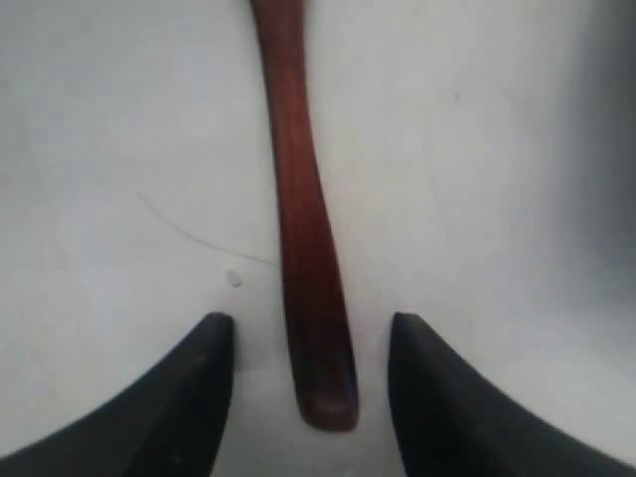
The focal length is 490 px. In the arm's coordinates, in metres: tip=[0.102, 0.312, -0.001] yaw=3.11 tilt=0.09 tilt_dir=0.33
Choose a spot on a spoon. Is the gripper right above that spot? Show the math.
Spoon: at (303, 248)
Going straight down, the gripper lands at: (314, 348)
Gap right in the image: about -0.003 m
Gap up in the image: about 0.028 m
Image right, in the arm's axes = (cos(yaw), sin(yaw)) = (cos(3.11), sin(3.11)) = (-1.000, 0.032)
Image up, in the arm's axes = (-sin(yaw), cos(yaw)) = (-0.032, -1.000)
Move = gap right * image right + gap up * image up = -0.003 * (-1.000, 0.032) + 0.028 * (-0.032, -1.000) = (0.002, -0.028) m
Goal = tip + move = (0.102, 0.312) + (0.002, -0.028) = (0.104, 0.284) m
Length of the move = sqrt(0.002^2 + (-0.028)^2) = 0.028 m
Lined up (within 0.02 m)? 0.028 >= 0.02, so no
